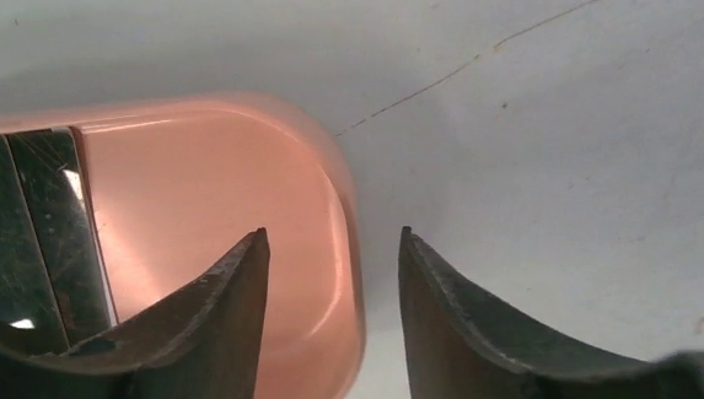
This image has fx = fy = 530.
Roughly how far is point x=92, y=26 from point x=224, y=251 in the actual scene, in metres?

Best guess: 0.085 m.

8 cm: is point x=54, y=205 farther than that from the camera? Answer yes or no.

Yes.

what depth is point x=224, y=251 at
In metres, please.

It's 0.182 m away.

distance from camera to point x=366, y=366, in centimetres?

Around 19.8 cm.

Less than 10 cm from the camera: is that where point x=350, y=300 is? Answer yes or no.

No.

